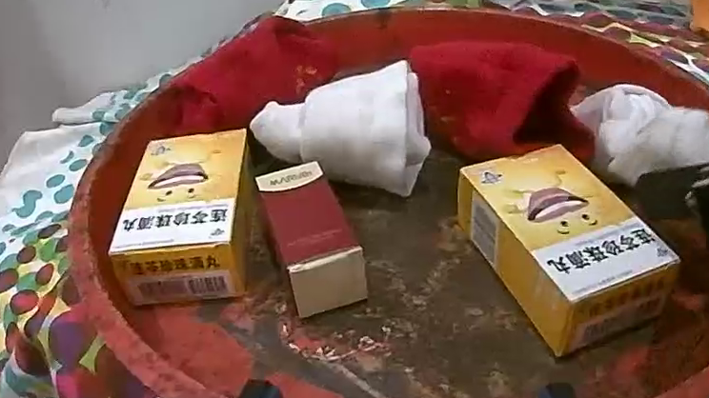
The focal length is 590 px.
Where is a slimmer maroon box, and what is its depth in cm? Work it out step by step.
Position in the image: (313, 241)
Endpoints: (276, 252), (350, 223)
Apparent size = √((350 - 276)² + (252 - 223)²) = 79 px
True size ≈ 2.9 cm
Depth = focal length · true size / apparent size = 590 · 2.9 / 79 = 21.7 cm
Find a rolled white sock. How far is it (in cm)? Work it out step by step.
Position in the image: (346, 136)
Endpoints: (327, 83), (358, 184)
Apparent size = √((358 - 327)² + (184 - 83)²) = 106 px
True size ≈ 4.9 cm
Depth = focal length · true size / apparent size = 590 · 4.9 / 106 = 27.3 cm
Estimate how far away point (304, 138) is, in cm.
25.4
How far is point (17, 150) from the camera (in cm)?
57.9
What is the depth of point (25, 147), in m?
0.583
